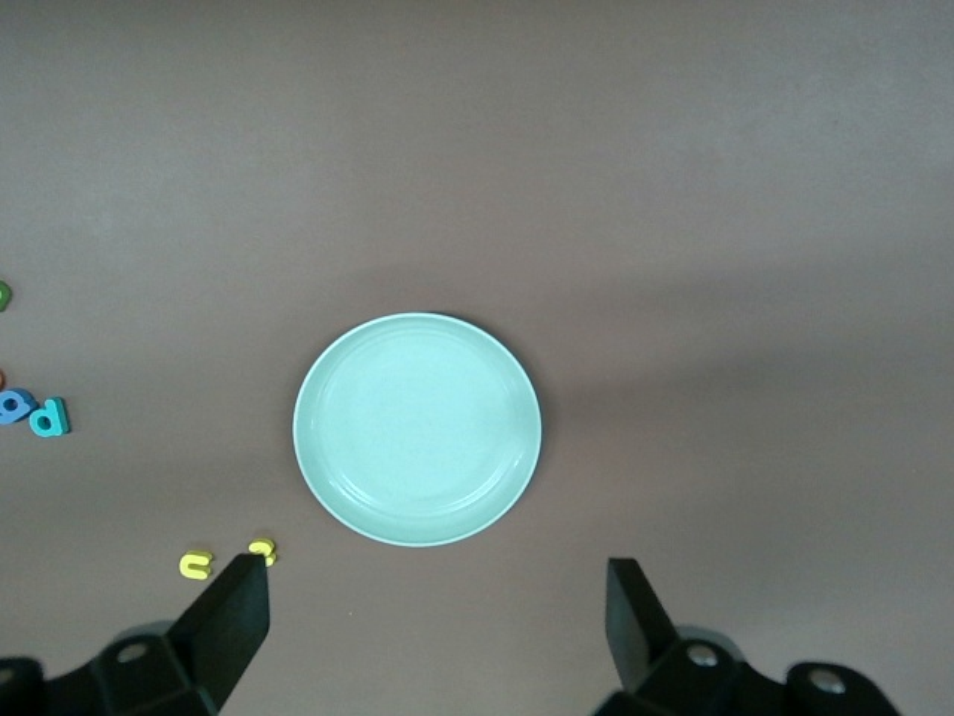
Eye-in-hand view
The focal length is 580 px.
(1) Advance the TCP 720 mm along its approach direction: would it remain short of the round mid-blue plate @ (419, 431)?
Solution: Nope
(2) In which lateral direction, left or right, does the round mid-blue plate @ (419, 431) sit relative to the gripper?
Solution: Left
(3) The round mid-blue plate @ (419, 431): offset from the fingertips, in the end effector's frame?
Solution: Left 37 mm, down 37 mm, forward 318 mm
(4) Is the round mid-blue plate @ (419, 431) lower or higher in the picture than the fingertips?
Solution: Higher
